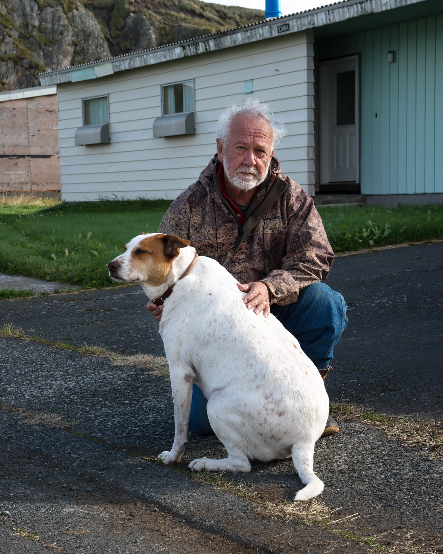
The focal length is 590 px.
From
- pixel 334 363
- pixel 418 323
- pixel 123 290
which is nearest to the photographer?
pixel 334 363

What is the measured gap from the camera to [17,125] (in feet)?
76.1

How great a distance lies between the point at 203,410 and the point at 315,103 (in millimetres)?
10725

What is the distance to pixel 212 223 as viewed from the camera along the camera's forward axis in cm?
322

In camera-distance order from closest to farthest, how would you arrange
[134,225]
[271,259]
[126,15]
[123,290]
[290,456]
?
[290,456] < [271,259] < [123,290] < [134,225] < [126,15]

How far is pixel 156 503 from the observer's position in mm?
2289

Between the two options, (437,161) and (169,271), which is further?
(437,161)

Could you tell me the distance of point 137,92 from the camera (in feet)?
46.0

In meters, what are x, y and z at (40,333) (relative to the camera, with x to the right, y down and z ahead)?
(-1.47, 0.46, 4.80)

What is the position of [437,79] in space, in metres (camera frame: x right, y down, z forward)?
(3.69, -3.37, 10.12)

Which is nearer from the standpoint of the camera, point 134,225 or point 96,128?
point 134,225

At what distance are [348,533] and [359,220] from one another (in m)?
6.89

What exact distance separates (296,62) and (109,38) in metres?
50.1

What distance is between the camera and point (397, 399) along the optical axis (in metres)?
3.24

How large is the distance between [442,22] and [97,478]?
9.97 m

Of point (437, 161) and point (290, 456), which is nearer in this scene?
point (290, 456)

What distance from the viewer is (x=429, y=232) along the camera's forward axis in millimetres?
7934

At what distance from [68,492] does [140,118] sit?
497 inches

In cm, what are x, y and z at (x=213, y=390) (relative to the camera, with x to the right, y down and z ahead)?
(-3, 50, 257)

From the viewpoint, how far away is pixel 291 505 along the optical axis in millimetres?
2223

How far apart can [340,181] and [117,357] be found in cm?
926

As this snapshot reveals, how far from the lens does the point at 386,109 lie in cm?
1105

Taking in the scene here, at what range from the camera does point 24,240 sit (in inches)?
361
